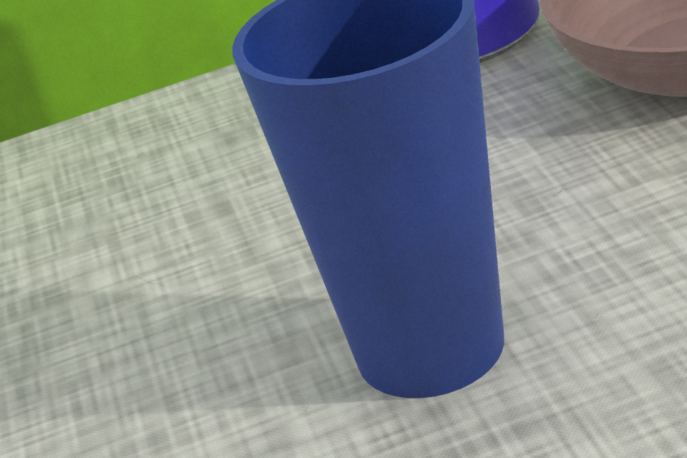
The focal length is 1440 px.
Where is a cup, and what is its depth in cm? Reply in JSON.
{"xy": [386, 177], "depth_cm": 37.4}
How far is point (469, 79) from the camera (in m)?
0.376
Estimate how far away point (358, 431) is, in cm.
41.9
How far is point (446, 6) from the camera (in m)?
0.396
